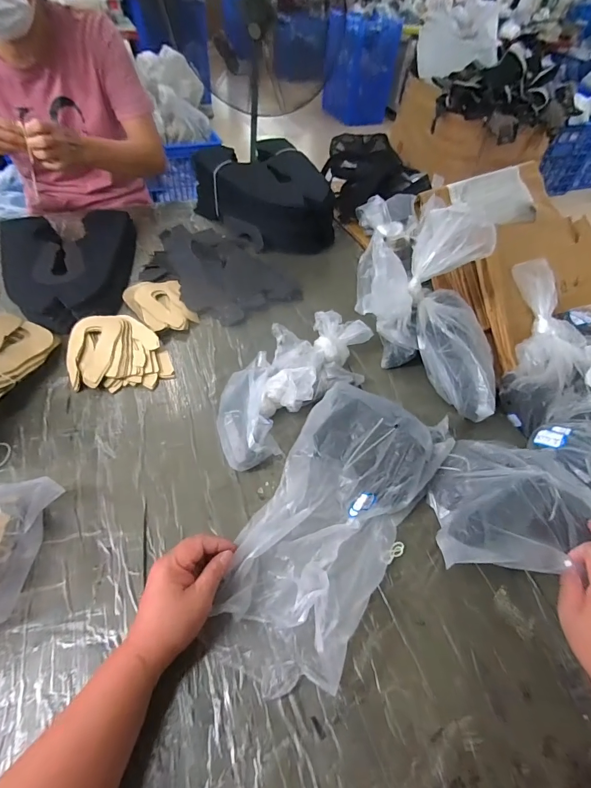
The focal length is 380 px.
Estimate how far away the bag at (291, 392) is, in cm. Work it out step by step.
Edges: (221, 448), (366, 325)
Physical size ~ 29.0 cm
Size in the image = sqrt((366 - 221)**2 + (448 - 325)**2) = 190 px
Depth = focal length * physical size / size in the image = 380 * 29.0 / 190 = 58.0 cm
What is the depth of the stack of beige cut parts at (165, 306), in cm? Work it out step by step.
Edges: (123, 293), (198, 321)
Physical size ~ 14.9 cm
Size in the image = sqrt((198 - 123)**2 + (321 - 293)**2) = 80 px
Depth = focal length * physical size / size in the image = 380 * 14.9 / 80 = 70.8 cm
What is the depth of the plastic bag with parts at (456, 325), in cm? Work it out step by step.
Edges: (460, 204), (459, 414)
Physical size ~ 30.7 cm
Size in the image = sqrt((460 - 459)**2 + (414 - 204)**2) = 210 px
Depth = focal length * physical size / size in the image = 380 * 30.7 / 210 = 55.6 cm
